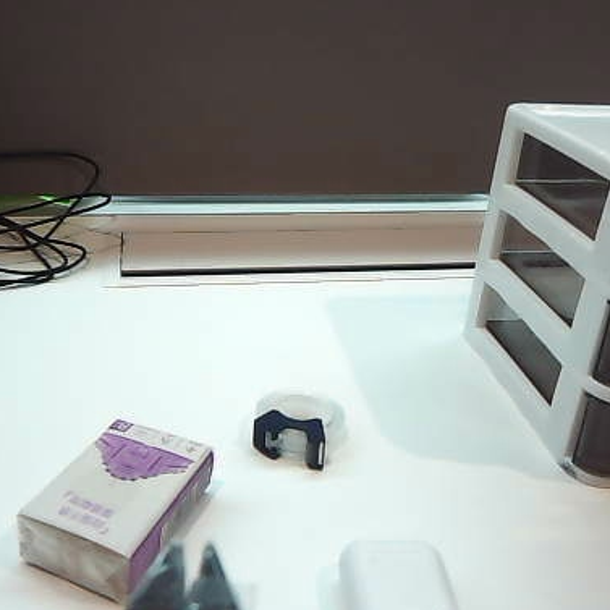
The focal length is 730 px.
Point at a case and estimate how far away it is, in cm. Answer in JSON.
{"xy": [400, 602], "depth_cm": 27.7}
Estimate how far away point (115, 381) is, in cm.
43.8
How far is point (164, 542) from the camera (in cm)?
31.3
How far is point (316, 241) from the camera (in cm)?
65.4
